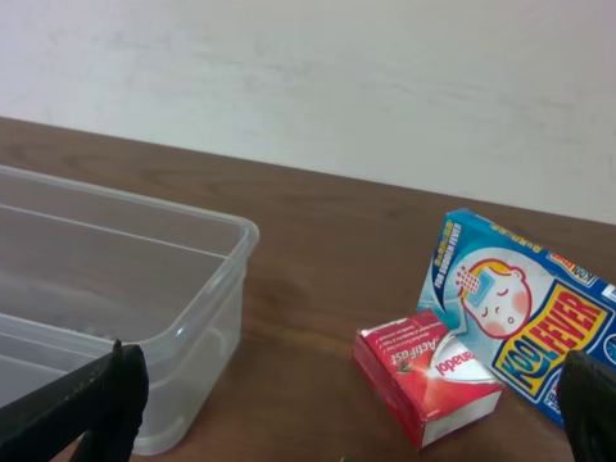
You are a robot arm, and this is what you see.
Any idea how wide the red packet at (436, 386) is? About 6.8 centimetres
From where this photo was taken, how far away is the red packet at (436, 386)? About 26.7 centimetres
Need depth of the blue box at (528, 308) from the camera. About 29.6 centimetres
